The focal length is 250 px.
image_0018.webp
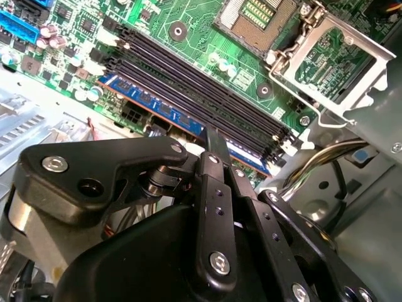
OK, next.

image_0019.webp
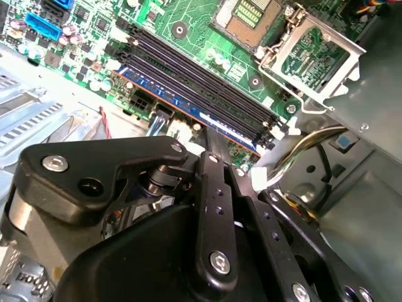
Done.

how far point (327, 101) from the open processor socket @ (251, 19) Best guess: 9.1 cm.
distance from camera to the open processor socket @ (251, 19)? That's 19.0 cm.
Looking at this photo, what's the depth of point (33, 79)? The camera is 21.2 cm from point (33, 79).
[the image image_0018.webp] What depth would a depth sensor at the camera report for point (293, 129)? Close to 20.4 cm.
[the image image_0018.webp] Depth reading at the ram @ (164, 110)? Approximately 16.7 cm.
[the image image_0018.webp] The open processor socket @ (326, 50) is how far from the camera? Estimated at 17.6 cm.
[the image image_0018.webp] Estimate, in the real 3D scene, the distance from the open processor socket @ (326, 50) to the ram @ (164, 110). I'd say 12.3 cm.
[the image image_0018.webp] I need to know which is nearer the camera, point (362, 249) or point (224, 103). Point (224, 103).
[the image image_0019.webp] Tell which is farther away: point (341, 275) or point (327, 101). Point (327, 101) is the farther one.
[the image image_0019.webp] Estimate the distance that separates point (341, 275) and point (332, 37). Straight line: 17.3 cm.
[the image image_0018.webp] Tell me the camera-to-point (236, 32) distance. Its depth is about 16.6 cm.
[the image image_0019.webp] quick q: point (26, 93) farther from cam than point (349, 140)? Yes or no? no
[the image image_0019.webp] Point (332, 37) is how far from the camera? That's 18.7 cm.
